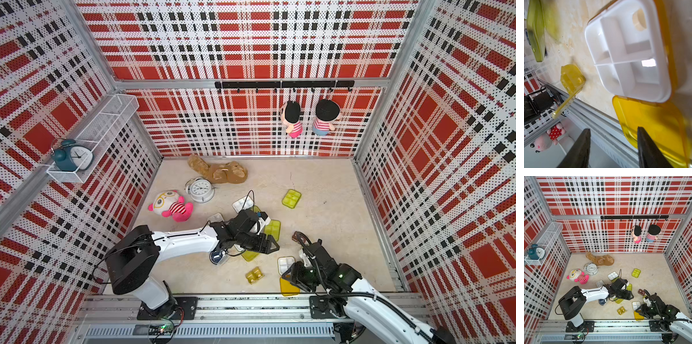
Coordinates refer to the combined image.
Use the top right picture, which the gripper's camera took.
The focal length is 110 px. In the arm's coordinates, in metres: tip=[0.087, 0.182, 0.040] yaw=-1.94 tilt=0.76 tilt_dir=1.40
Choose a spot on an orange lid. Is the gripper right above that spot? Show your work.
Orange lid: at (654, 126)
Where the gripper would land: (635, 111)
Gap right in the image ≈ 0.022 m
Gap up in the image ≈ -0.003 m
Image right, in the arm's axes = (cos(yaw), sin(yaw)) = (cos(-1.94), sin(-1.94)) = (-0.361, -0.933)
Image up, in the arm's axes = (-sin(yaw), cos(yaw)) = (0.933, -0.361)
Move = gap right × image right + gap up × image up = 0.022 × (-0.361, -0.933) + (-0.003) × (0.933, -0.361) = (-0.011, -0.019) m
Goal = tip + move = (0.087, 0.182) + (-0.011, -0.019) = (0.076, 0.163) m
Distance to move = √((-0.011)² + (-0.019)²) = 0.022 m
Lined up (within 0.02 m)? 0.022 ≥ 0.02, so no
